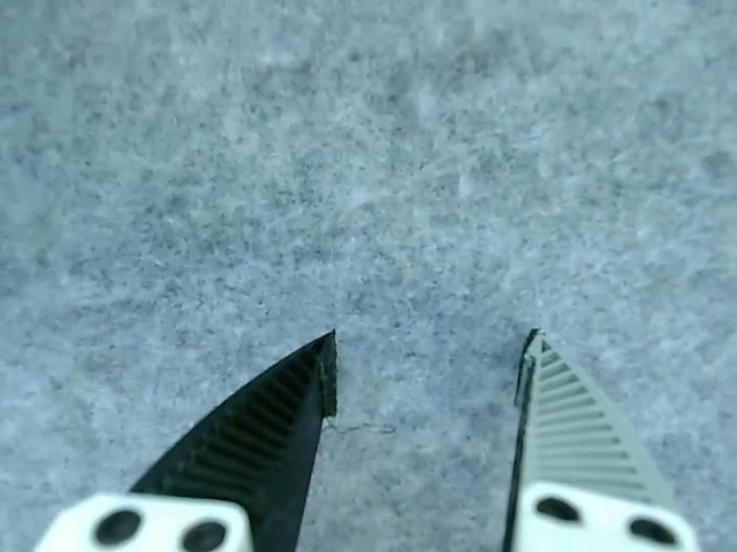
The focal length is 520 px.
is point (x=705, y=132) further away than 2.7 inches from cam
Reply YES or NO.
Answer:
YES.
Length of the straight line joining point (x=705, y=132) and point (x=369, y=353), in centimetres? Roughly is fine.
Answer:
9 centimetres.
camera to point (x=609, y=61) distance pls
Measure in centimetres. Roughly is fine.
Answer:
11 centimetres.
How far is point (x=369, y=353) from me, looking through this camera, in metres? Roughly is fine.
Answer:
0.13 metres.
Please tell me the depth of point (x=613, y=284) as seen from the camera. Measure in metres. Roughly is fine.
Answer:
0.12 metres.
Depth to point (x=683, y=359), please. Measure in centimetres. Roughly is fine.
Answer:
12 centimetres.
